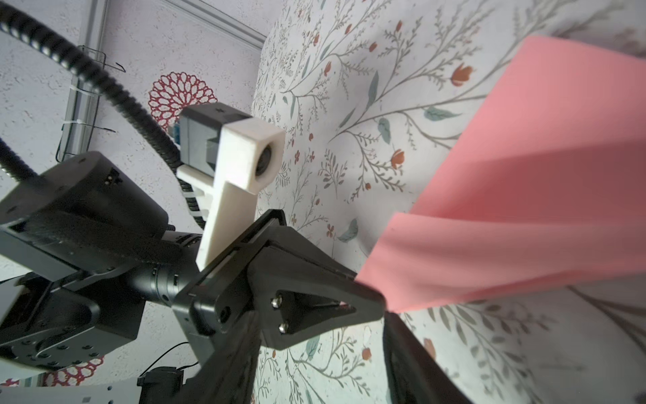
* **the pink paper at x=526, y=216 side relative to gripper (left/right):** right
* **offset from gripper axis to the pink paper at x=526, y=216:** right 8.0 centimetres and up 4.2 centimetres
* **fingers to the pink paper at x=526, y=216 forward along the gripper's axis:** 1.2 centimetres
